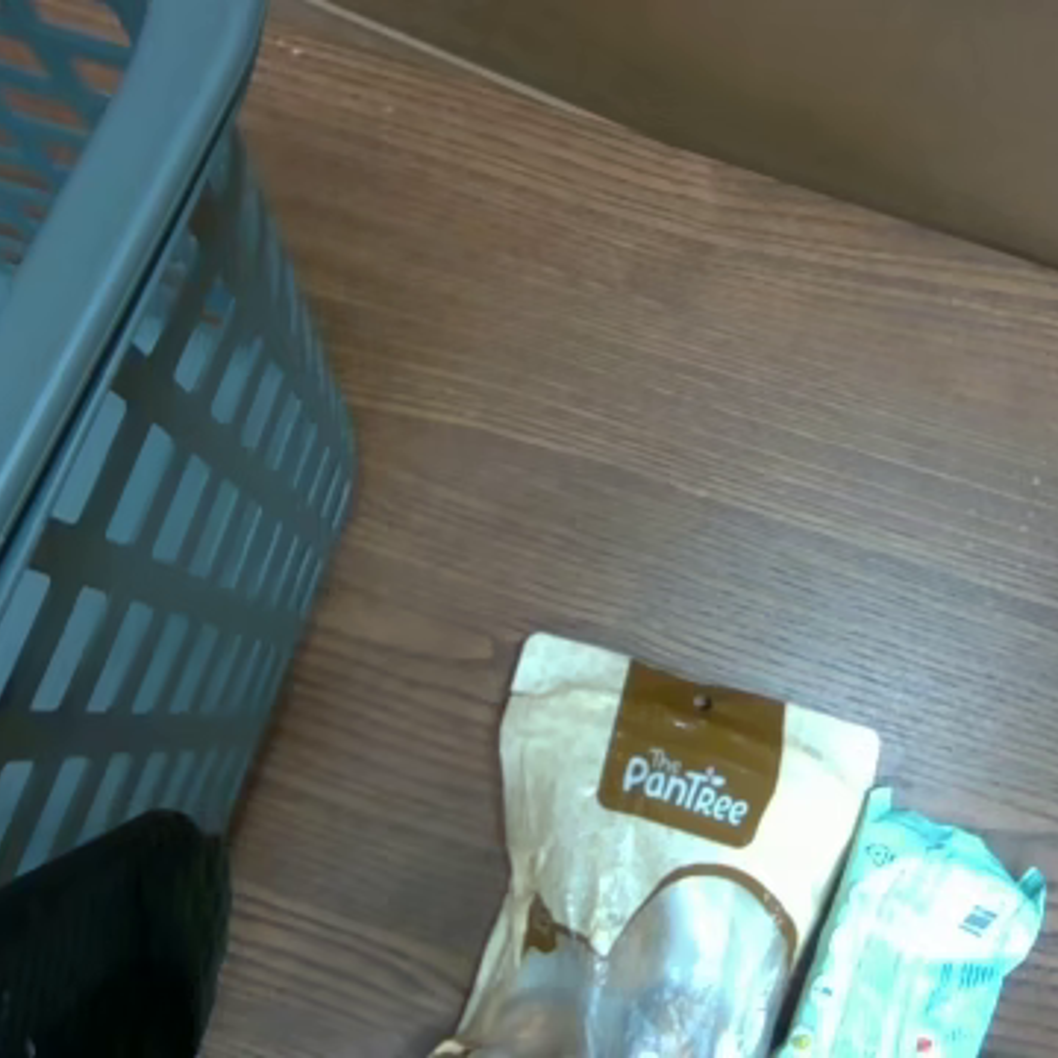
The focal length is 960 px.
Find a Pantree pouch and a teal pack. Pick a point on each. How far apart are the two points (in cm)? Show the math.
Pantree pouch: pixel (686, 783), depth ~ 36.8 cm
Teal pack: pixel (936, 921), depth ~ 37.3 cm
Offset in the image plane ~ 11.3 cm
Depth offset = 37.3 - 36.8 = 0.5 cm
Distance = sqrt(offset in the image plane**2 + depth offset**2) = sqrt(11.3**2 + 0.5**2) = 11.3 cm
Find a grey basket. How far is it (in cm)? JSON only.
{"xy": [45, 445], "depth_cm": 14.9}
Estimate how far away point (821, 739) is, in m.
0.400
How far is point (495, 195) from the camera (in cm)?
45.3
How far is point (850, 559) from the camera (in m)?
0.424
